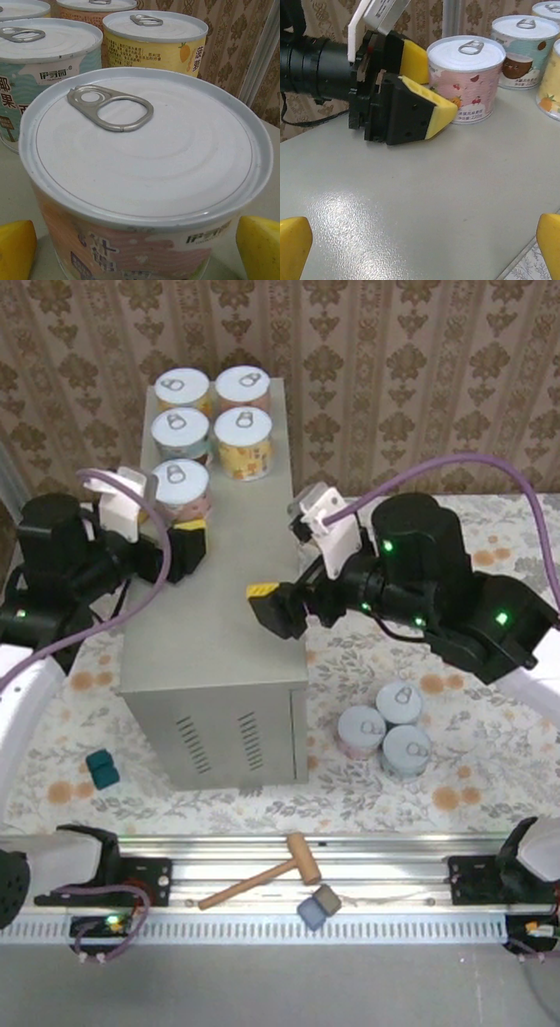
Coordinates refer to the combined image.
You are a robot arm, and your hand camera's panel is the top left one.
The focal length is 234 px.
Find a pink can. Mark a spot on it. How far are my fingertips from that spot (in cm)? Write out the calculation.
Where the fingertips would meet: at (136, 229), depth ≈ 9.4 cm
Pink can: at (141, 180), depth ≈ 6.0 cm
Forward = object depth − fingertip depth = 6.0 − 9.4 = -3.4 cm
Right of the fingertips ≈ 0.1 cm
Down from the fingertips ≈ -2.5 cm
Total distance = √(forward² + right² + down²) = √((-3.4)² + 0.1² + (-2.5)²) = 4.2 cm
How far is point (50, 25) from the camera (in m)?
0.154
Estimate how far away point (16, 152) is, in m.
0.145
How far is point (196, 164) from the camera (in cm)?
6.5
